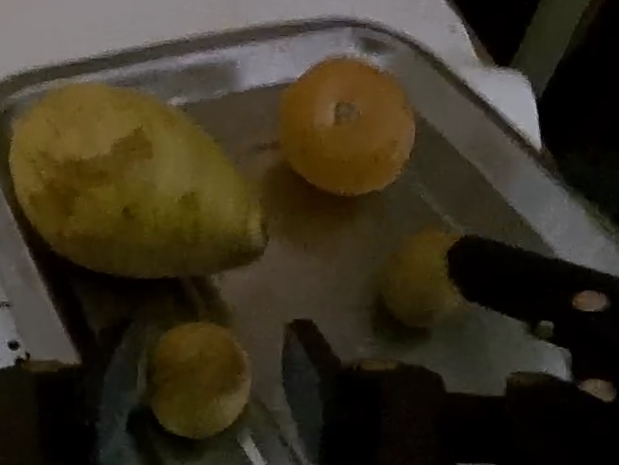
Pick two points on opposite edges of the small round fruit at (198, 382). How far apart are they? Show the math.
Physical size ≈ 3.0 cm
Edge pixels: (193, 439), (204, 320)
Size in the image = √((204 − 193)² + (439 − 320)²) = 120 px
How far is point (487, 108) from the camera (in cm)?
27.9
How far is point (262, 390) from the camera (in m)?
0.186
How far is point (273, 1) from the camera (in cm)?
35.8
